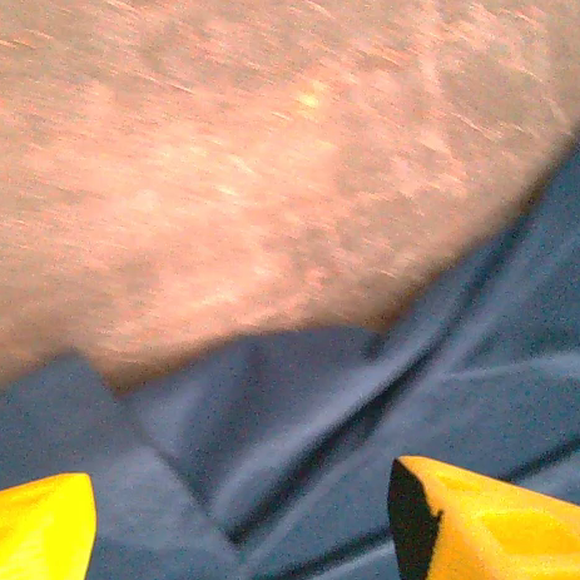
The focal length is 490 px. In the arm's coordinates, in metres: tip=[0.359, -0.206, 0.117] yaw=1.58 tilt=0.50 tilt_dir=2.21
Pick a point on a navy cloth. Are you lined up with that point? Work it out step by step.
Navy cloth: pixel (237, 470)
Going straight down, the gripper lands at: (132, 353)
Offset right in the picture ≈ 0.041 m
Offset up in the picture ≈ -0.056 m
Picture right, in the arm's axes = (cos(yaw), sin(yaw)) = (cos(1.58), sin(1.58)) = (-0.009, 1.000)
Picture up, in the arm's axes = (-sin(yaw), cos(yaw)) = (-1.000, -0.009)
Move = offset right × picture right + offset up × picture up = 0.041 × (-0.009, 1.000) + (-0.056) × (-1.000, -0.009) = (0.056, 0.042) m
New position = tip + move = (0.359, -0.206) + (0.056, 0.042) = (0.415, -0.164) m
Length of the move = √(0.056² + 0.042²) = 0.070 m
Lined up (within 0.02 m)? 0.070 ≥ 0.02, so no
